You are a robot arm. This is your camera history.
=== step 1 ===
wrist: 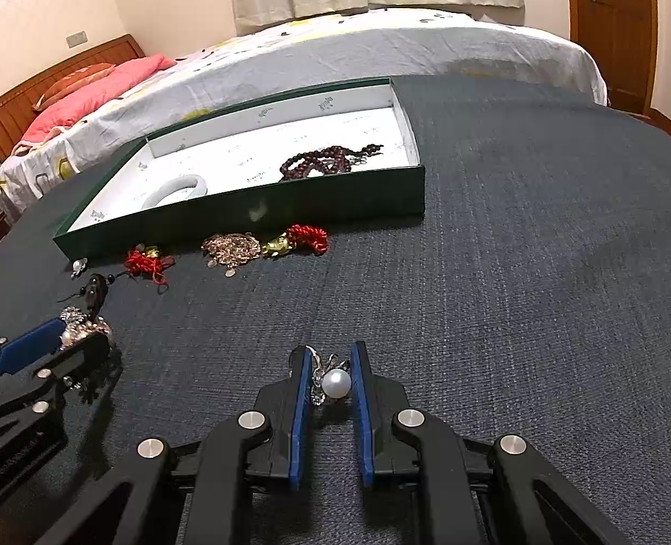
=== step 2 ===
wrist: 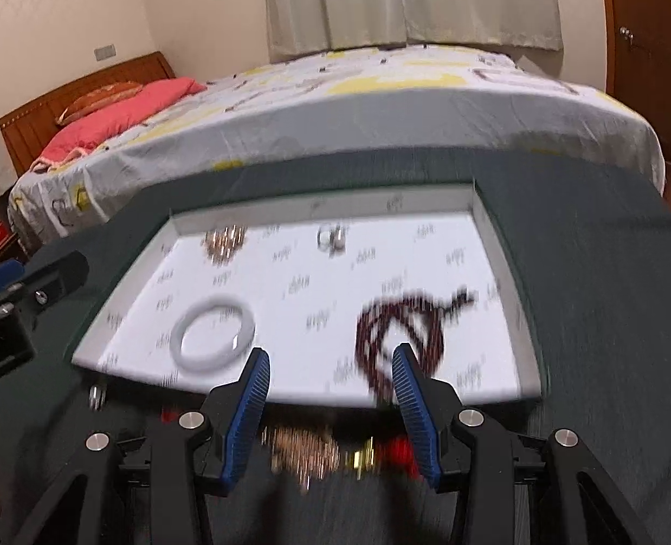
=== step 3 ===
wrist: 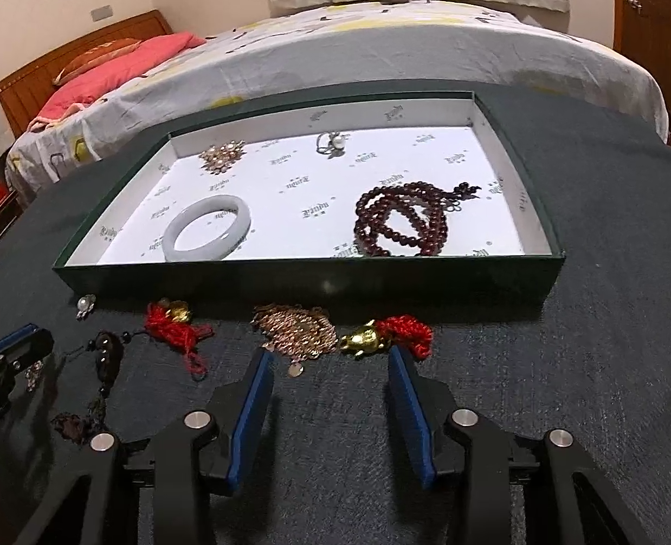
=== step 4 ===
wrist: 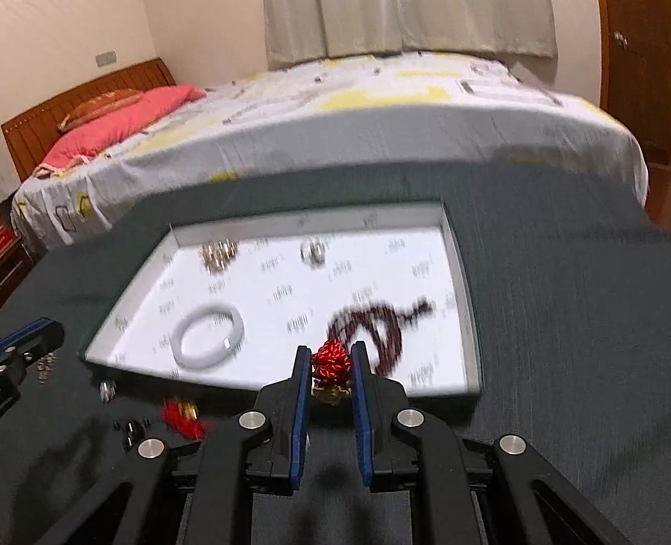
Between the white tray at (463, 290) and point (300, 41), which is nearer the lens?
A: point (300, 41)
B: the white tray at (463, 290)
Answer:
B
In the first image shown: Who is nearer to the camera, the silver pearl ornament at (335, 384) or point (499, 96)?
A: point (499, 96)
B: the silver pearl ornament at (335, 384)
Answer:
B
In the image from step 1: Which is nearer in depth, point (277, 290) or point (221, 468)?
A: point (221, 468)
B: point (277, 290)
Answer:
A
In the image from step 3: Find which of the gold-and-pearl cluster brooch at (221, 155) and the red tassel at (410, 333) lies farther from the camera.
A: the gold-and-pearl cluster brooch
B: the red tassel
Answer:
A
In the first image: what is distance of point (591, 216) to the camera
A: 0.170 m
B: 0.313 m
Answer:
A
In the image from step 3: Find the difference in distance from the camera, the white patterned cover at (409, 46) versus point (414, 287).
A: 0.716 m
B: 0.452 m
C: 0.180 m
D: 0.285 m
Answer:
D
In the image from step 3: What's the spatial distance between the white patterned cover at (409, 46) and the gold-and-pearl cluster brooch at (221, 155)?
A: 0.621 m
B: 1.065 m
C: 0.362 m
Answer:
C
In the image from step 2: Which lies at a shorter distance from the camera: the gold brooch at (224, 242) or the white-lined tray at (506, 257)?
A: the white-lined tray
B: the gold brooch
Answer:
A
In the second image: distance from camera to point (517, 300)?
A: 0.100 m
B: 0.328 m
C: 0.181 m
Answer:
C
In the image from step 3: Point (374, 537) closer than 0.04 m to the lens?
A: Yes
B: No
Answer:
B
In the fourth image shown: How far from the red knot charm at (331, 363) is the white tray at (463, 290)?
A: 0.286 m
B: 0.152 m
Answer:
B
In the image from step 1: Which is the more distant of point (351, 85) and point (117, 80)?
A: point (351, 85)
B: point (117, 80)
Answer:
B
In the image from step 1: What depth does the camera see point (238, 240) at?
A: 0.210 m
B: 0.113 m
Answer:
A
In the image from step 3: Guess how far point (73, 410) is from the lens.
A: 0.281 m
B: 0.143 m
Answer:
B
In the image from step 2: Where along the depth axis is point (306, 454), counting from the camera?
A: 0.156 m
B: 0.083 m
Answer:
A
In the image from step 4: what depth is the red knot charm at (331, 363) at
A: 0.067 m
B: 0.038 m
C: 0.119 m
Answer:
C
